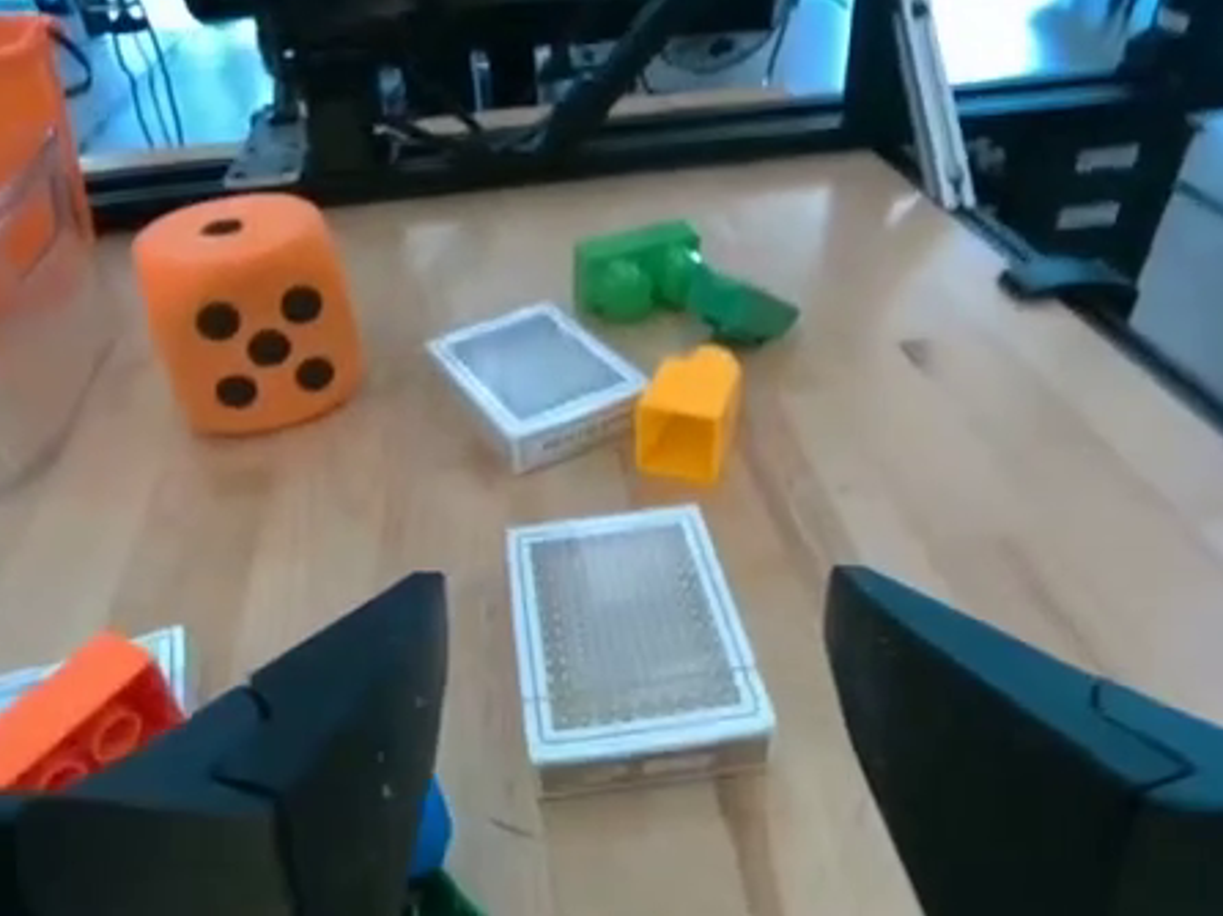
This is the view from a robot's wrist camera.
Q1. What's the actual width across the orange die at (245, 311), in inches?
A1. 3.2 in

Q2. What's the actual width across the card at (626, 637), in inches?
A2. 2.6 in

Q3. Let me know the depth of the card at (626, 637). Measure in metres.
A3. 0.256 m

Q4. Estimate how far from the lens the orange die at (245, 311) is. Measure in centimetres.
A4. 35.1 cm

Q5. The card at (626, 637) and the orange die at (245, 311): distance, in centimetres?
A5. 20.3 cm

